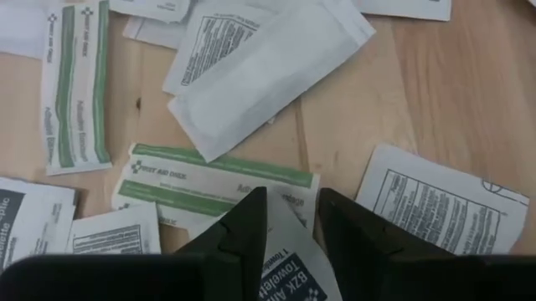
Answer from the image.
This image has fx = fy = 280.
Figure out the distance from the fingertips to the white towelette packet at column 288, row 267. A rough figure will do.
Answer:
The white towelette packet at column 288, row 267 is 3 centimetres away.
